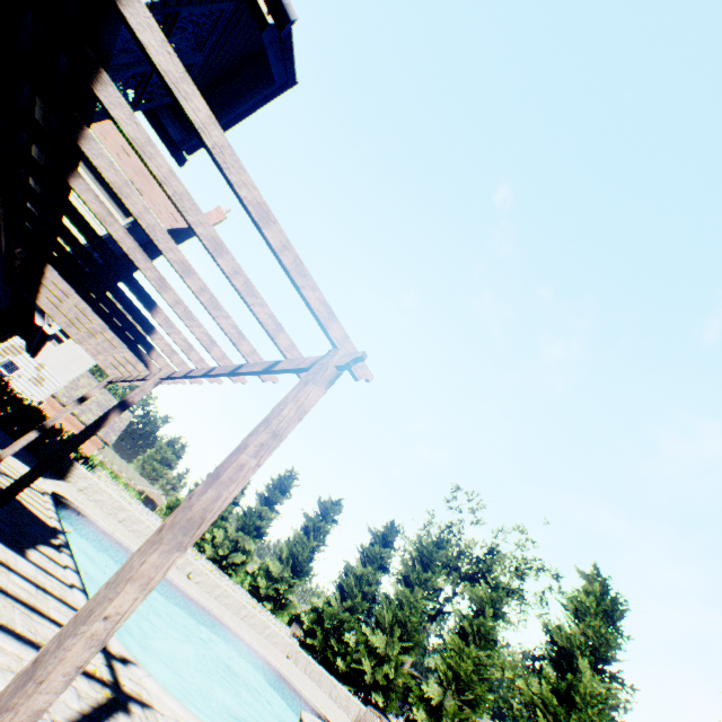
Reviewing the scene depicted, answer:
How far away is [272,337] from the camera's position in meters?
3.45

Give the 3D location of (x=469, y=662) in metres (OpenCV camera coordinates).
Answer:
(6.19, 17.15, 20.52)

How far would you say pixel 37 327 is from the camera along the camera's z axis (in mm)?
9453

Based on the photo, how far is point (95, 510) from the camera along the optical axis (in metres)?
15.6

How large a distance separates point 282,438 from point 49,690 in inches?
60.7

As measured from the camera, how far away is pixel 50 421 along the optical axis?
29.2 feet

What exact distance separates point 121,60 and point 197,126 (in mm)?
3177

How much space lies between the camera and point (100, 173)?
324 centimetres

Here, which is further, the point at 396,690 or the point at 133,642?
the point at 396,690

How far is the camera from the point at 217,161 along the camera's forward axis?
234 centimetres

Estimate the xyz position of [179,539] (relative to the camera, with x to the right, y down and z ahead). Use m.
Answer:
(-1.01, 1.00, 2.01)

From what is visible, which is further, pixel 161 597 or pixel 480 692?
pixel 480 692

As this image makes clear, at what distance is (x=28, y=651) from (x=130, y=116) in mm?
4637

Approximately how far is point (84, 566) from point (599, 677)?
25014mm

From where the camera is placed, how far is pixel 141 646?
1443cm

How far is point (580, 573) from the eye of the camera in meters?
22.3

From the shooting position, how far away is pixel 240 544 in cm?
3806

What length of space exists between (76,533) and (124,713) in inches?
511

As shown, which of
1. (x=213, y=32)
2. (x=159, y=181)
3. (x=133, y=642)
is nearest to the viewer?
(x=159, y=181)

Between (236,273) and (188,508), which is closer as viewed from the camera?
(188,508)

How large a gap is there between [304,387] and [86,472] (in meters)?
20.2

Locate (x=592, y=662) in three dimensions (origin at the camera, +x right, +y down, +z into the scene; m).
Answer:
(12.19, 15.87, 18.98)

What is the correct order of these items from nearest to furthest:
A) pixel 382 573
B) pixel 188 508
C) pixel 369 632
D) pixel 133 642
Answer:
pixel 188 508
pixel 133 642
pixel 369 632
pixel 382 573
